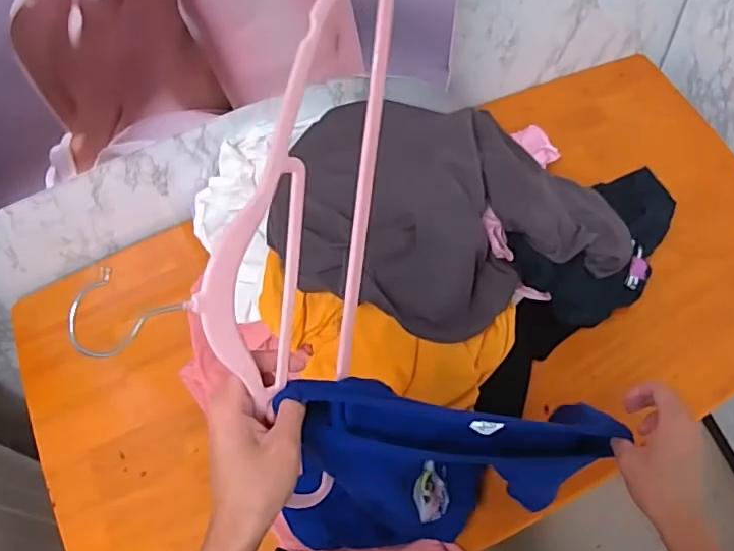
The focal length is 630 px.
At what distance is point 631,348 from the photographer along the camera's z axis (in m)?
0.776

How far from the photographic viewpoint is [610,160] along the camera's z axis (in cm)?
91.8

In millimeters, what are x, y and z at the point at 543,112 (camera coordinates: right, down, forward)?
(283, -266, 967)

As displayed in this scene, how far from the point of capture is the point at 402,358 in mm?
763

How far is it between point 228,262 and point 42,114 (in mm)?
451

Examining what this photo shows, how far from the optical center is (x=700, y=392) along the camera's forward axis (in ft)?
2.432

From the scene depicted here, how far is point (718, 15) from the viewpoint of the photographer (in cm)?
90.1

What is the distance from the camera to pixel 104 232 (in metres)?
0.859

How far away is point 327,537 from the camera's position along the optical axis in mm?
664

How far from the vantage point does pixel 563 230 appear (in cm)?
74.8

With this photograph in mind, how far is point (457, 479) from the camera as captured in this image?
643mm

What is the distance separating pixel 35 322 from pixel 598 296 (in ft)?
2.596

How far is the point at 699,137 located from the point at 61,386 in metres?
1.068

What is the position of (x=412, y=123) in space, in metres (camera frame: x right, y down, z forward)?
(0.053, -0.184, 0.745)

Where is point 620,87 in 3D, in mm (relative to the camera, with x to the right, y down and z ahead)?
(436, -329, 994)

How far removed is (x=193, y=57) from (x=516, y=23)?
47.6cm
